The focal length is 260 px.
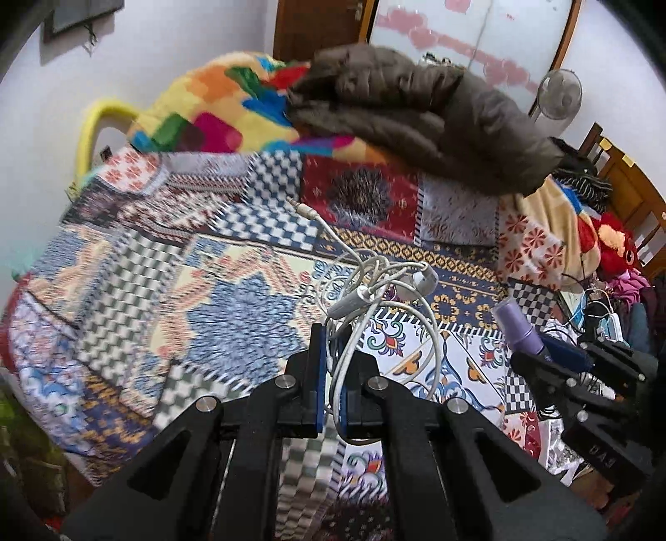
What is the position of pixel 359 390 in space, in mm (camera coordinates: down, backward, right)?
(40, -77, 8)

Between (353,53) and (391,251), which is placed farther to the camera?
(353,53)

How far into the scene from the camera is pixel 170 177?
45.8 centimetres

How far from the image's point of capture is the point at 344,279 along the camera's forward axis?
311 mm

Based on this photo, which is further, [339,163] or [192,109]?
[192,109]

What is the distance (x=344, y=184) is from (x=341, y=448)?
0.378 m

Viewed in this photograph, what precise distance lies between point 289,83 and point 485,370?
792mm

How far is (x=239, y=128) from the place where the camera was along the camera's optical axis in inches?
18.36

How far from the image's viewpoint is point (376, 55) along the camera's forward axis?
1.443 feet

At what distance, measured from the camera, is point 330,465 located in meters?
0.191

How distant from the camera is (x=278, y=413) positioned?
67 millimetres

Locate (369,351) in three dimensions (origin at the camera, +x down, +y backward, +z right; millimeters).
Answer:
(89, -264, 39)

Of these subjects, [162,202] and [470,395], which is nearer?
[470,395]

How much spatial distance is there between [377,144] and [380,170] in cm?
4.6

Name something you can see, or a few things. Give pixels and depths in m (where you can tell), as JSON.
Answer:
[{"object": "multicoloured patchwork bedspread", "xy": [175, 291], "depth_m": 0.271}, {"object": "earbud", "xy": [424, 281], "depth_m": 0.137}, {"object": "jack plug", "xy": [300, 207]}]

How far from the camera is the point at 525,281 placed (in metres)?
0.353

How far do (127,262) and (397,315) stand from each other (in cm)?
37.2

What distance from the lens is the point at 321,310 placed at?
0.931 feet
